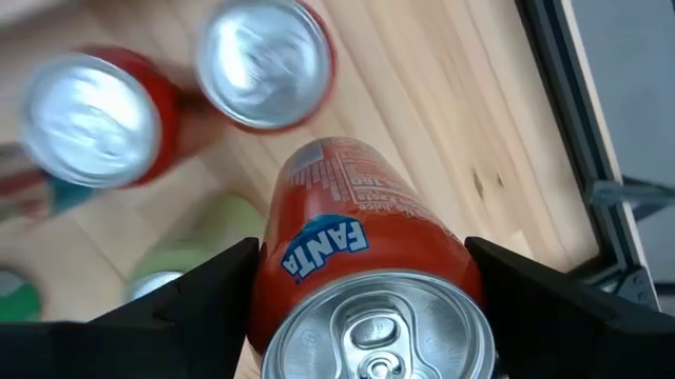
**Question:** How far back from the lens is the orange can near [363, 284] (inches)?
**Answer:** roughly 2.8 inches

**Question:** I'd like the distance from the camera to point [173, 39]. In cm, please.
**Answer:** roughly 24.5 centimeters

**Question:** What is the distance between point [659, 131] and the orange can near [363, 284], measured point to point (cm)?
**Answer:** roughly 136.4 centimeters

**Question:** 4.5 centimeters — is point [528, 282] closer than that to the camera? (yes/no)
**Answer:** no

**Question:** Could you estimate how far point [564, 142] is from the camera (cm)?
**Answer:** roughly 29.1 centimeters

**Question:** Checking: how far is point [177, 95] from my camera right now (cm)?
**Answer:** roughly 16.0 centimeters

